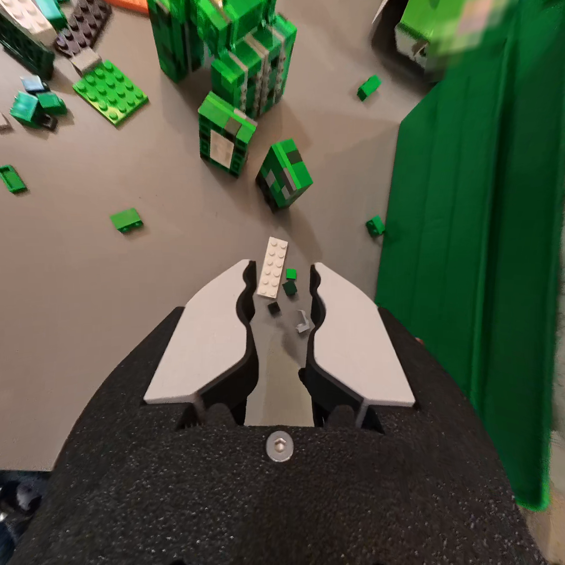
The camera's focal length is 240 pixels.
The distance between the lens and the grey table at (61, 290) is 15.3 cm.
The distance between the lens and the white two-by-six plate at (273, 268) is 19.4 cm.
The distance between the lens and the green bin at (458, 244) is 14.7 cm.
The distance between the lens and pixel (76, 1) is 16.2 cm.
The distance between the lens and pixel (124, 135) is 16.8 cm.
The distance between the lens and pixel (188, 314) is 8.9 cm.
